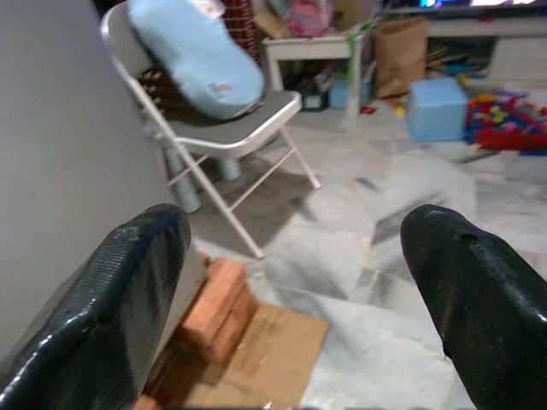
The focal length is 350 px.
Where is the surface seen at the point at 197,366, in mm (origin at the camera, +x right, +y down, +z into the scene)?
(-202, 421, 899)

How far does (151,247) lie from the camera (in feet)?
0.24

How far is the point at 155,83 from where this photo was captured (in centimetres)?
109.4

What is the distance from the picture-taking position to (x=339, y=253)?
3.704 ft

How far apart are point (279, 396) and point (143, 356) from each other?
869 millimetres

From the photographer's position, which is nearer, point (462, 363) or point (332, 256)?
point (462, 363)

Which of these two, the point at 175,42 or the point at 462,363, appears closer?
the point at 462,363

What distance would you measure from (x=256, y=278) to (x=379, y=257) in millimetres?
389

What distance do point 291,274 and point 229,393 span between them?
37.7 centimetres

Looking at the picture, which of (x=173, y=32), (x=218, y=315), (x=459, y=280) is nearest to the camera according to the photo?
(x=459, y=280)

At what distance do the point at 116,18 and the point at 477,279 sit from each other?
1.12 m

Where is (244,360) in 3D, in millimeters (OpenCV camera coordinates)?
(-82, 404, 898)

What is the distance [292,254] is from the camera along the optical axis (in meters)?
1.15

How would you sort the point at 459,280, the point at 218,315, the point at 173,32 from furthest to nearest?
the point at 173,32 > the point at 218,315 > the point at 459,280

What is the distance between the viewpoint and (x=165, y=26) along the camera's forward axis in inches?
37.77

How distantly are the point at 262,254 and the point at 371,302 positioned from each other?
0.38 metres

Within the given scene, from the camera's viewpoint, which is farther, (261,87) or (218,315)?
(261,87)

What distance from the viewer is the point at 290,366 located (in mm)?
874

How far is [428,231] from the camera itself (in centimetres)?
8.8

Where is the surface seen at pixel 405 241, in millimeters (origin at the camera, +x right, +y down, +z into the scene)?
(39, 11, 104)

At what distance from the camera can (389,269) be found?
1057 millimetres

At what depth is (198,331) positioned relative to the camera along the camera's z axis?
0.78m

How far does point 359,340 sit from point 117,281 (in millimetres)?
941
